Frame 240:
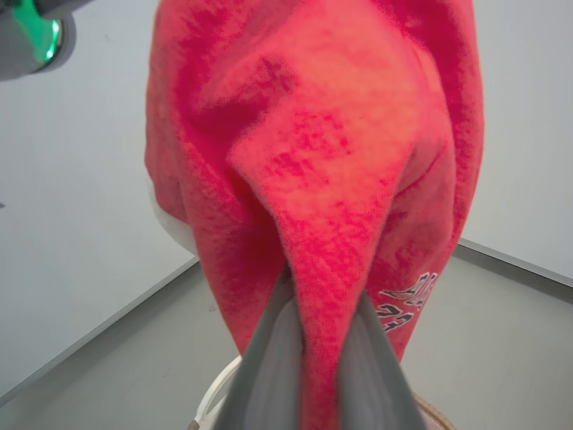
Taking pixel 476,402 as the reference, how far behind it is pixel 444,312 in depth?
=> 13.2 cm
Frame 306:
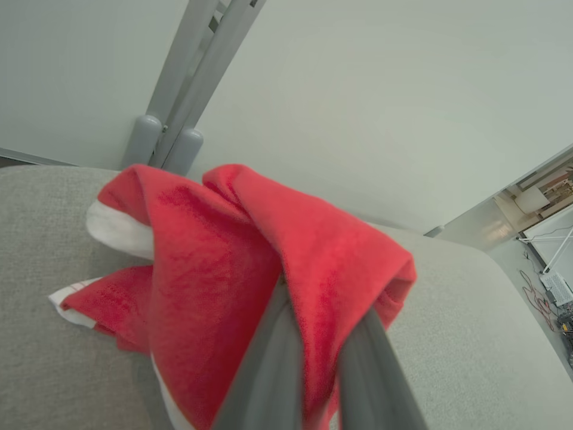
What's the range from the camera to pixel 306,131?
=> 56.2 cm
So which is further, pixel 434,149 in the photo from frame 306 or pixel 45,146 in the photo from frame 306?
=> pixel 434,149 in the photo from frame 306
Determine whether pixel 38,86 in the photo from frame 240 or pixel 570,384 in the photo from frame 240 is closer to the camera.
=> pixel 38,86 in the photo from frame 240
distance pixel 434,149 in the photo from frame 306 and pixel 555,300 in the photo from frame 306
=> 279.2 cm
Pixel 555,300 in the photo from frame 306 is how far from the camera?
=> 235.5 cm
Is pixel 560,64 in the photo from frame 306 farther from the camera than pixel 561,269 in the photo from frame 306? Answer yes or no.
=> no
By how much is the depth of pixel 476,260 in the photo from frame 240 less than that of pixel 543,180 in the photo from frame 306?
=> 288.1 cm
